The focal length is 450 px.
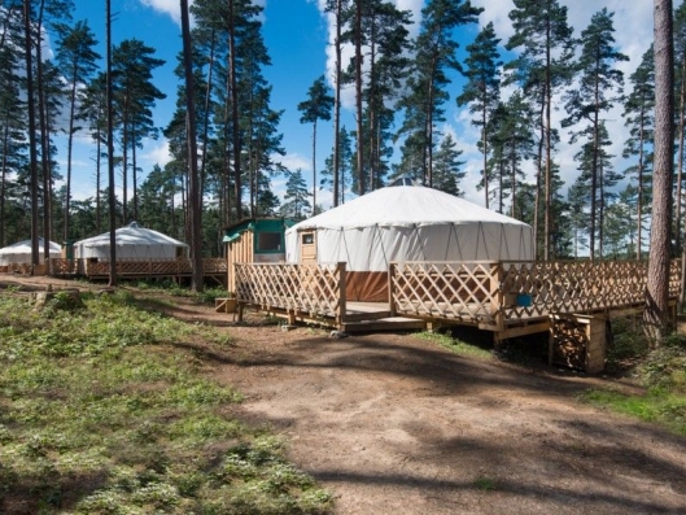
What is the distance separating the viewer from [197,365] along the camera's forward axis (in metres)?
6.81

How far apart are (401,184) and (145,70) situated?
1728 centimetres

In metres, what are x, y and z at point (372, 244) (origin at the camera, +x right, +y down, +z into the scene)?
(0.79, -0.34, 11.88)

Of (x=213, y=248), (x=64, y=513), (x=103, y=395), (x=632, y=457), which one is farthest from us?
(x=213, y=248)

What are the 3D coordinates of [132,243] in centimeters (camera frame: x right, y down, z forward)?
(-1183, -80, 2564)

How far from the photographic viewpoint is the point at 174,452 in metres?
3.90

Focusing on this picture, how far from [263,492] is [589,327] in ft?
22.1

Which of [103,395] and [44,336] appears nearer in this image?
[103,395]

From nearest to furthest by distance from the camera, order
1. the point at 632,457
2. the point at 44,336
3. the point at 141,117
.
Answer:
1. the point at 632,457
2. the point at 44,336
3. the point at 141,117

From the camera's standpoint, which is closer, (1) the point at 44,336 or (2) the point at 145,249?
(1) the point at 44,336

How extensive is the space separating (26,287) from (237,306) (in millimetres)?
8497

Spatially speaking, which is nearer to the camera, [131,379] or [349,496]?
[349,496]

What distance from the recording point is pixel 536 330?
831cm

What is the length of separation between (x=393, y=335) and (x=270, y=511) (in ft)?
19.4

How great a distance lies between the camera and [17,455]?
352cm

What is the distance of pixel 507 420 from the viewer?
4.73 metres

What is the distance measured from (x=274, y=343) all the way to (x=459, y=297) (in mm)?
3652

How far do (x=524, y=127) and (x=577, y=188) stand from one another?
2211 centimetres

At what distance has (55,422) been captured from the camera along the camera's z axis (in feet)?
14.4

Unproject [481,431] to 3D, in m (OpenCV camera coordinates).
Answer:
(1.36, 1.70, 4.42)

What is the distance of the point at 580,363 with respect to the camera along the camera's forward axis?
26.3ft

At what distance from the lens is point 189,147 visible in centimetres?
1561

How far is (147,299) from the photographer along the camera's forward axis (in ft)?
44.8
